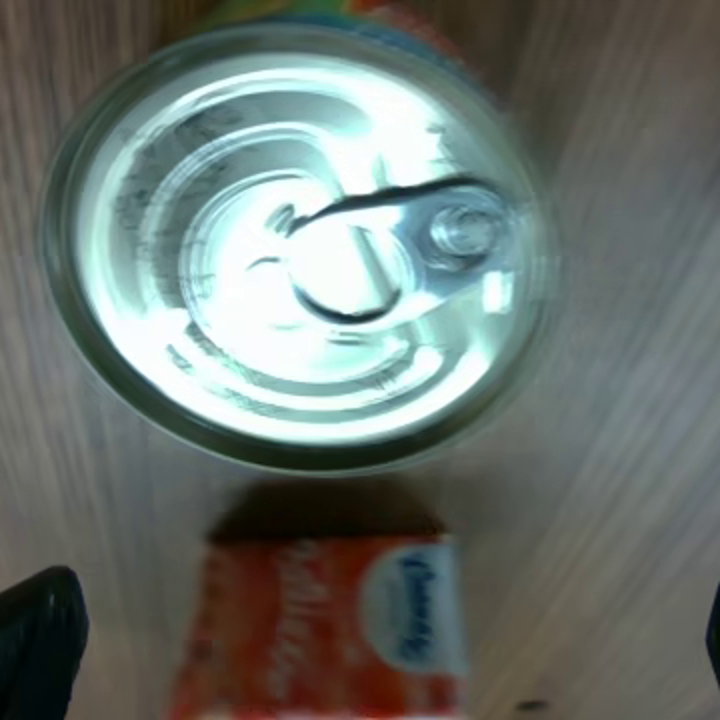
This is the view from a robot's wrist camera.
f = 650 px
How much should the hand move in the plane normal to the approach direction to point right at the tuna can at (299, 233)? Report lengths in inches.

0.6 inches to the left / 1.9 inches up

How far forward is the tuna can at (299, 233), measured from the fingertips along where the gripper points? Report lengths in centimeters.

2.2 centimeters

